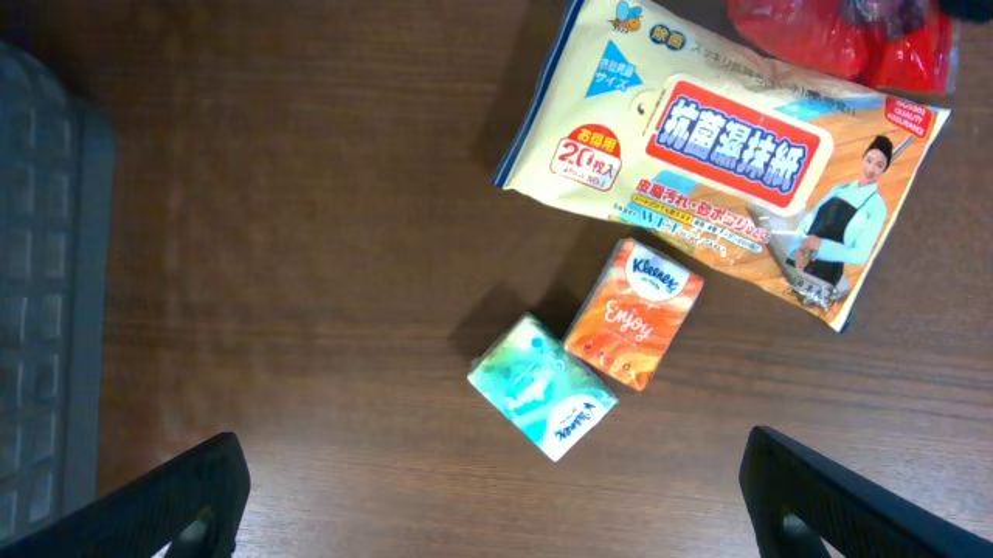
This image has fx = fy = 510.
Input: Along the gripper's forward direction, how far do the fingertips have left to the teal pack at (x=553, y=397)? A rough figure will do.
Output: 16cm.
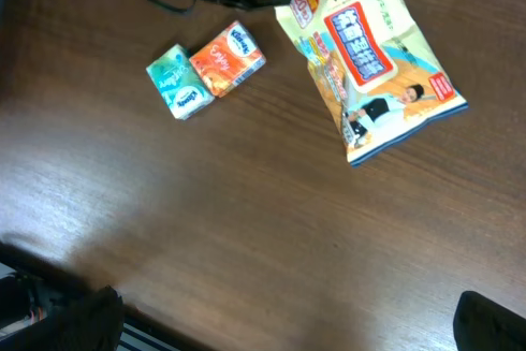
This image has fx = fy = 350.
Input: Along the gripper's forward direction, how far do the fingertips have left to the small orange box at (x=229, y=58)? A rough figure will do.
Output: 35cm.
